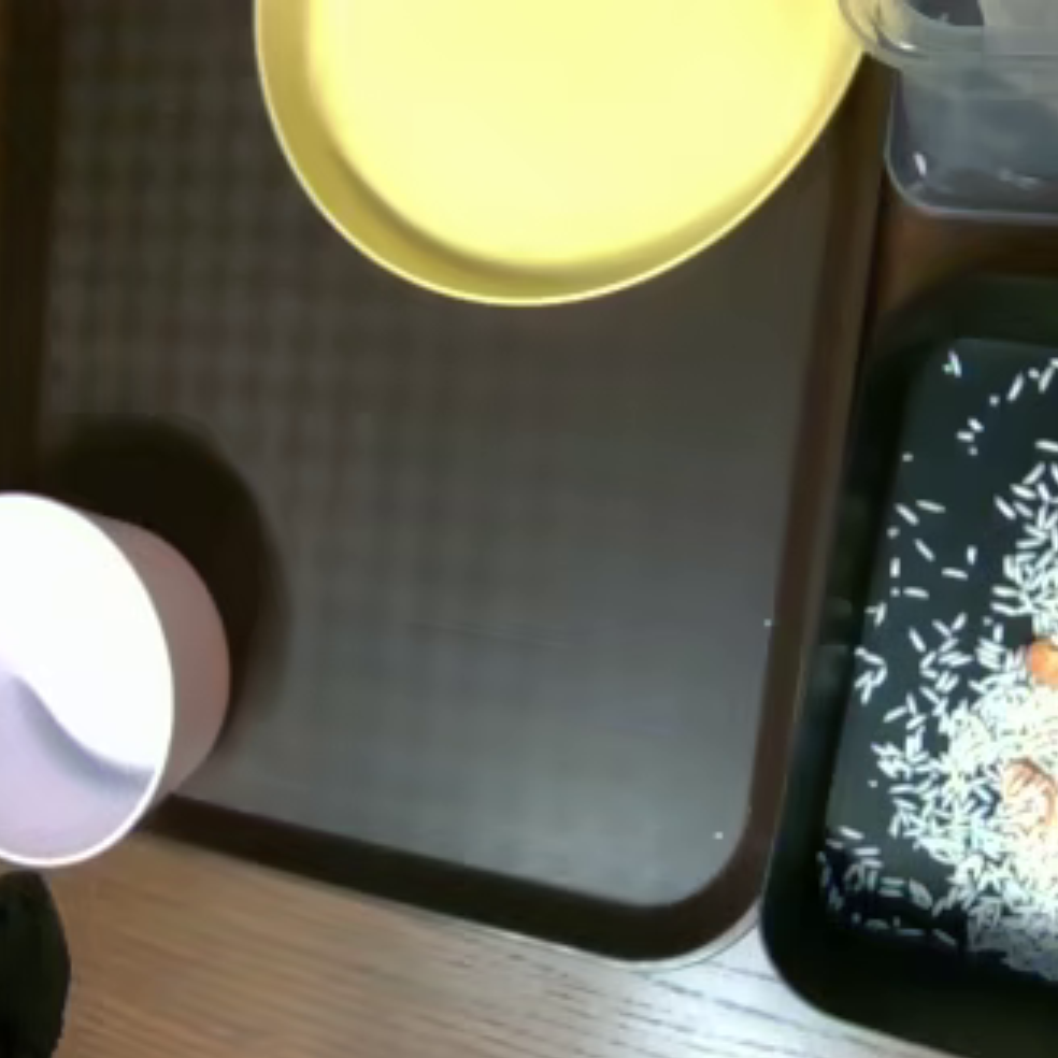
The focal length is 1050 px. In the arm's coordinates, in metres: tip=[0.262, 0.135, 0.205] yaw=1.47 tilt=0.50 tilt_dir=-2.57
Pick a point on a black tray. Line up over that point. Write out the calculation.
Black tray: pixel (485, 498)
Spot straight below the gripper: (803, 673)
Error right in the picture ≈ -0.097 m
Error up in the picture ≈ 0.048 m
Picture right, in the arm's axes = (cos(yaw), sin(yaw)) = (cos(1.47), sin(1.47)) = (0.101, 0.995)
Picture up, in the arm's axes = (-sin(yaw), cos(yaw)) = (-0.995, 0.101)
Move = error right * picture right + error up * picture up = -0.097 * (0.101, 0.995) + 0.048 * (-0.995, 0.101) = (-0.058, -0.092) m
New position = tip + move = (0.262, 0.135) + (-0.058, -0.092) = (0.204, 0.043) m
Length of the move = sqrt((-0.058)^2 + (-0.092)^2) = 0.109 m
Lined up already (within 0.02 m)? 0.109 >= 0.02, so no
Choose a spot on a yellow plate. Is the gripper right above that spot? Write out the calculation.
Yellow plate: pixel (537, 143)
Spot straight below the gripper: (803, 673)
Error right in the picture ≈ -0.079 m
Error up in the picture ≈ 0.153 m
Picture right, in the arm's axes = (cos(yaw), sin(yaw)) = (cos(1.47), sin(1.47)) = (0.101, 0.995)
Picture up, in the arm's axes = (-sin(yaw), cos(yaw)) = (-0.995, 0.101)
Move = error right * picture right + error up * picture up = -0.079 * (0.101, 0.995) + 0.153 * (-0.995, 0.101) = (-0.160, -0.063) m
New position = tip + move = (0.262, 0.135) + (-0.160, -0.063) = (0.102, 0.072) m
Length of the move = sqrt((-0.160)^2 + (-0.063)^2) = 0.172 m
Lined up (within 0.02 m)? 0.172 >= 0.02, so no
